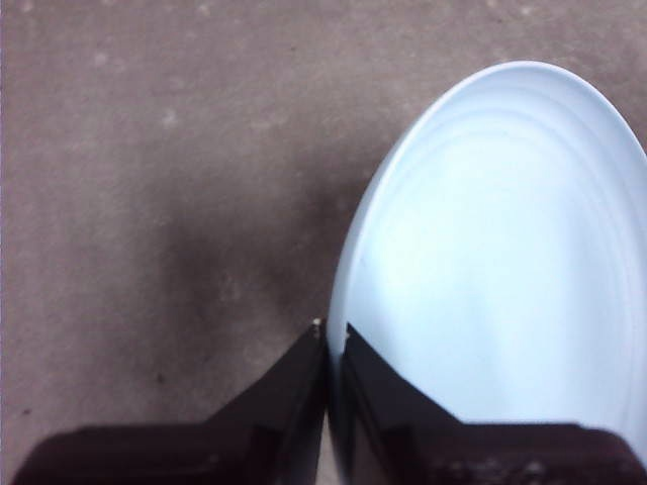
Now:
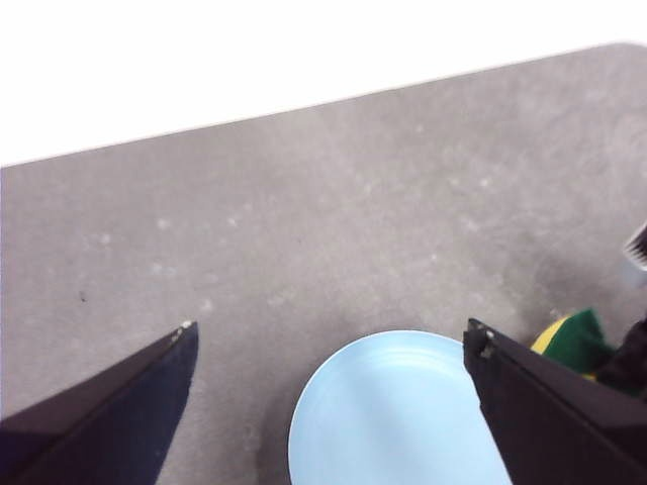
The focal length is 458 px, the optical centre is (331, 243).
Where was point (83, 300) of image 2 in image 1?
[0, 89]
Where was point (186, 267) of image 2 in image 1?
[141, 62]
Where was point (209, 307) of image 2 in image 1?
[173, 120]
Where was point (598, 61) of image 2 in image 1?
out of view
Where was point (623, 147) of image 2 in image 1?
out of view
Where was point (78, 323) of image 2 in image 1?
out of view
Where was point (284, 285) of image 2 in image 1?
[272, 105]
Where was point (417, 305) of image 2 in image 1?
hidden
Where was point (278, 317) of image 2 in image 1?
[264, 146]
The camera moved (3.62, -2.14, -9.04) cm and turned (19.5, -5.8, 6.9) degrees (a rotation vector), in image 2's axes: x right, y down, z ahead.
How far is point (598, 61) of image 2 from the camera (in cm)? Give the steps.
Match in image 1: out of view, so can't triangulate
Depth by eye ≈ 88.5 cm
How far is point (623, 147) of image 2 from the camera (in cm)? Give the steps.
Match in image 1: out of view, so can't triangulate
Depth by eye ≈ 68.8 cm
